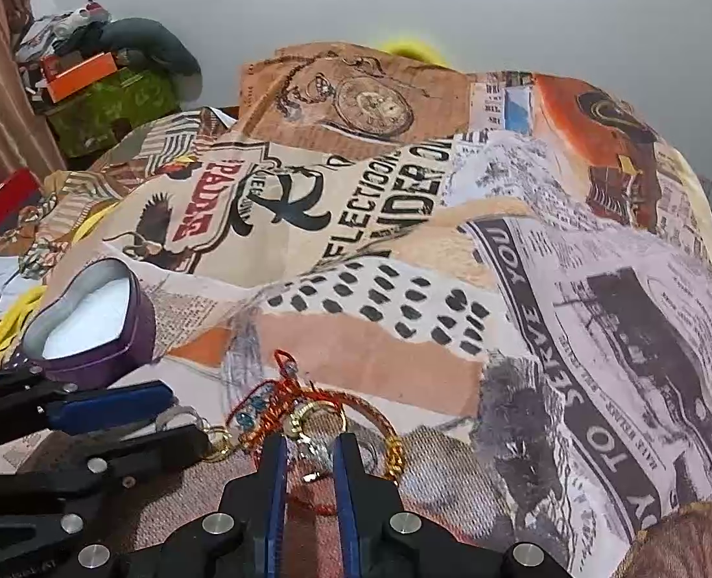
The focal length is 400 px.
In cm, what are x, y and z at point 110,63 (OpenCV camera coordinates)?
(-87.3, -91.1, 113.7)

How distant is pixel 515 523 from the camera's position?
12.1cm

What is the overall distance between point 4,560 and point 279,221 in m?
0.29

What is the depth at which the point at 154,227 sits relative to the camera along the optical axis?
33.7cm

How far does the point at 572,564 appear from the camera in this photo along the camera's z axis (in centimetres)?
10.2

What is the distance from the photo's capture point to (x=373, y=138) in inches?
22.34

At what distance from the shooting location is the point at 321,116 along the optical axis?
0.56 metres

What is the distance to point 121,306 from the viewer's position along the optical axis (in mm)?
238

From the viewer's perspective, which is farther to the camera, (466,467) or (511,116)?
(511,116)

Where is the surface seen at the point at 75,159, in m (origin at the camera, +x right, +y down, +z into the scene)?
(-1.240, -0.656, 1.442)

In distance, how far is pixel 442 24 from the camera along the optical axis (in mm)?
1134

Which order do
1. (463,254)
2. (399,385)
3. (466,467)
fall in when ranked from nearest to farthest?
(466,467)
(399,385)
(463,254)

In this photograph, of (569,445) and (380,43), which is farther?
(380,43)

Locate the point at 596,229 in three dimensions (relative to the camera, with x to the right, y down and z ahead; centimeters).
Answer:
(21.0, -5.9, 30.2)

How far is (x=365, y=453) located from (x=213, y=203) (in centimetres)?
28.6

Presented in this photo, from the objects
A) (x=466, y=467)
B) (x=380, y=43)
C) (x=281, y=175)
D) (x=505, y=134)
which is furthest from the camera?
(x=380, y=43)

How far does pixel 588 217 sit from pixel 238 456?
33.8cm

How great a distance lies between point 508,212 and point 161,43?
1621 millimetres

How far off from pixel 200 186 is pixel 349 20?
121.8cm

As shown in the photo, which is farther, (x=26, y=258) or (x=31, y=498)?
(x=26, y=258)

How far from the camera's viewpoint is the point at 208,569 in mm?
55

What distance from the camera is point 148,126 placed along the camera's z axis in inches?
41.34

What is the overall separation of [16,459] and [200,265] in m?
0.20
